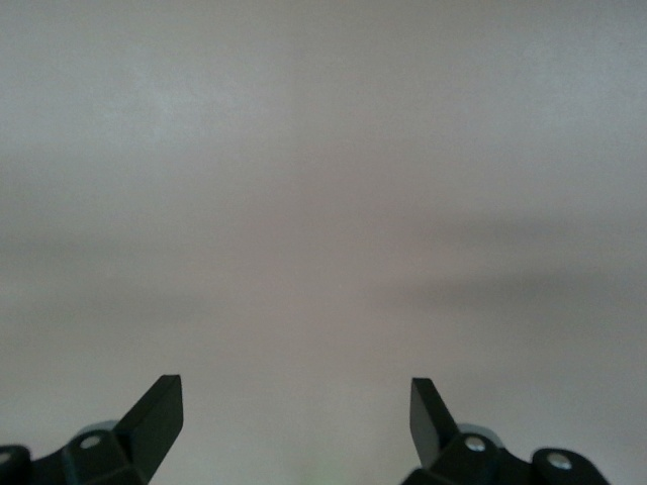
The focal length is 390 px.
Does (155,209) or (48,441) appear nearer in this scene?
(155,209)

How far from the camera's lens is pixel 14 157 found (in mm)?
522

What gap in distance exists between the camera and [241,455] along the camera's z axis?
0.621 metres

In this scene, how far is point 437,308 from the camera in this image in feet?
1.788

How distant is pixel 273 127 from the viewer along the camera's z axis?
1.630 ft

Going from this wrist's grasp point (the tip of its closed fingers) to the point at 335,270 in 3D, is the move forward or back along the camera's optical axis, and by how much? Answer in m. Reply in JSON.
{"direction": "forward", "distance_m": 0.375}

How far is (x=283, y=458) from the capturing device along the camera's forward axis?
61.8 centimetres

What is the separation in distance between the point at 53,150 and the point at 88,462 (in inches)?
21.59

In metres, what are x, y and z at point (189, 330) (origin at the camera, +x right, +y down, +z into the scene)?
(-0.200, 0.127, 0.571)

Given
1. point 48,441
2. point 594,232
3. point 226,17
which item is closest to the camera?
point 226,17

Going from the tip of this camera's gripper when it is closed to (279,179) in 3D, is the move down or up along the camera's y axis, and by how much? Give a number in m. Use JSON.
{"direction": "up", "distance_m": 0.144}

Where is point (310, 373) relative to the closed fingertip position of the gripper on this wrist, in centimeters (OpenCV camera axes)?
(-1.2, 13.2, 41.5)

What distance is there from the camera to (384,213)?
1.696 feet

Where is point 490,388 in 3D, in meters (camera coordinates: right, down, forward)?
(0.242, 0.212, 0.570)

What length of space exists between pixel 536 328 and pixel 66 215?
0.674 meters

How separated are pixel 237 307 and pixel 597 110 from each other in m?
0.532

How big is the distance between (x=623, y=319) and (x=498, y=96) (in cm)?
35.3

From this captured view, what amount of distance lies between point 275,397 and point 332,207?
30.3 centimetres

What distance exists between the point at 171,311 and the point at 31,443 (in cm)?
34.9

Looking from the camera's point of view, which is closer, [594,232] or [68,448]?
[68,448]

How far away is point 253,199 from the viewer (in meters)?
0.520

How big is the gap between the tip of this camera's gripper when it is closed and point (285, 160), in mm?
384

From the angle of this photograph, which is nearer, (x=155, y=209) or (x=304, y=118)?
(x=304, y=118)

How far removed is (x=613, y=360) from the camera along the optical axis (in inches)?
21.68

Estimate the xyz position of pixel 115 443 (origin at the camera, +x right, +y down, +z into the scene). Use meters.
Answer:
(-0.060, 0.056, 0.110)

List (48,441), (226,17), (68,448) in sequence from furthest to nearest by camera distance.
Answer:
(48,441) → (226,17) → (68,448)

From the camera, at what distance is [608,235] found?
0.509 meters
